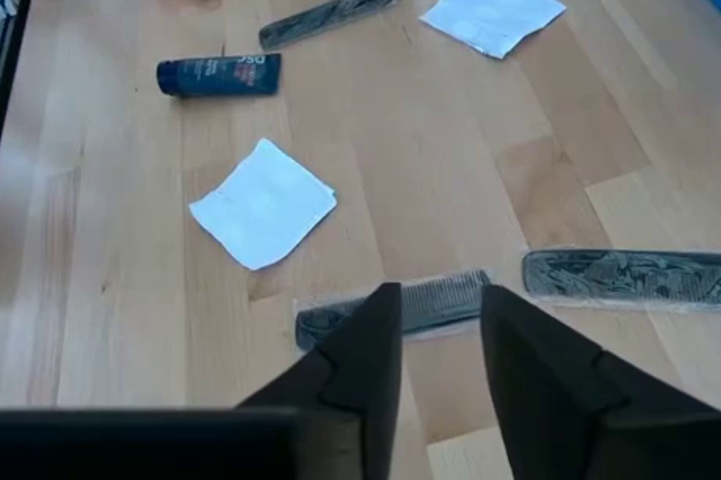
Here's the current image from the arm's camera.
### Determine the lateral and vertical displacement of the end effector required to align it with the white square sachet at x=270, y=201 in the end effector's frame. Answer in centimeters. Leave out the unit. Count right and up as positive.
(-11, -6)

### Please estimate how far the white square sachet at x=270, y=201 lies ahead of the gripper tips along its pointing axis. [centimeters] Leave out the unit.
26

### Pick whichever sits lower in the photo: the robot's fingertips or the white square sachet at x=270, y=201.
the robot's fingertips

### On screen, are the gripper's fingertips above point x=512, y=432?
yes

